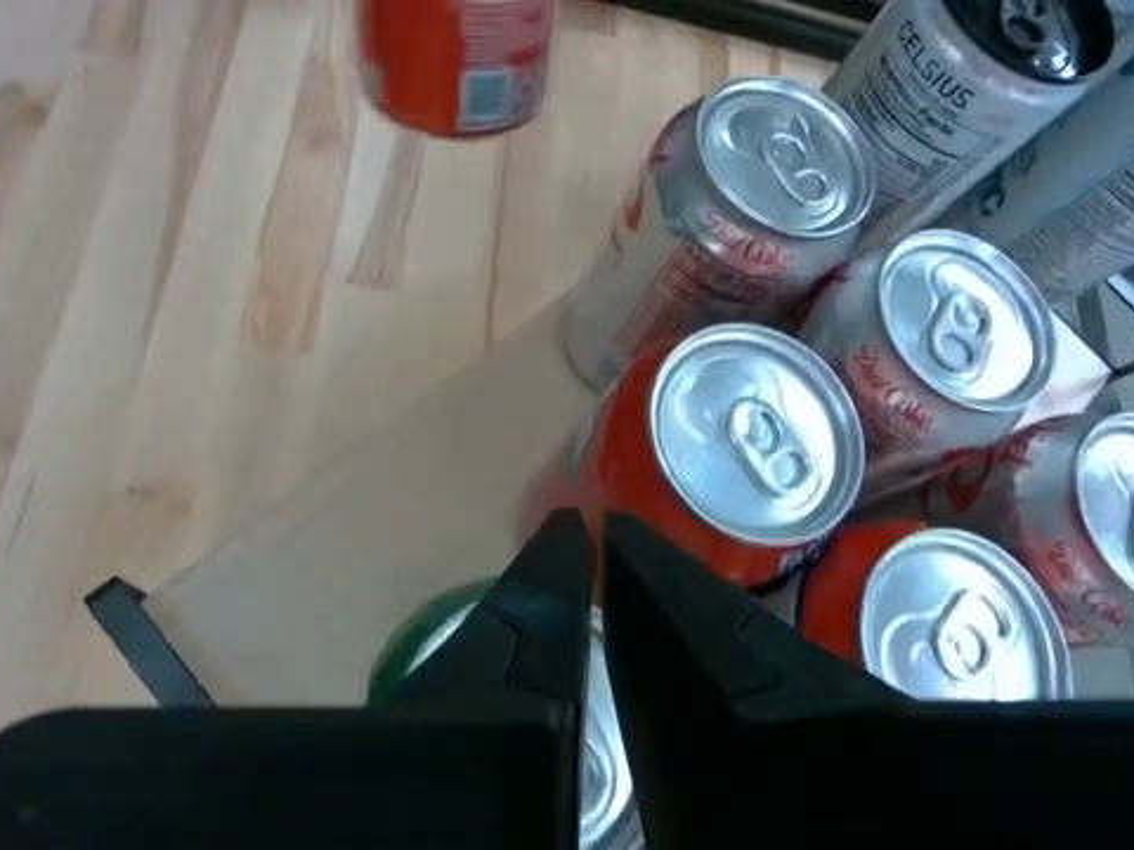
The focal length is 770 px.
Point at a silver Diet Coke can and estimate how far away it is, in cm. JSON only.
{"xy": [1099, 494], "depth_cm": 19.3}
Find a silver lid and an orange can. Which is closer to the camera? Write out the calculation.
Silver lid: pixel (754, 412), depth ≈ 17.7 cm
Orange can: pixel (454, 50), depth ≈ 22.5 cm
Compare the depths: 17.7 < 22.5
Answer: silver lid
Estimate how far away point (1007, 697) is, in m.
0.167
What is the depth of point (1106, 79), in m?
0.237
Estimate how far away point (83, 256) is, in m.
0.426
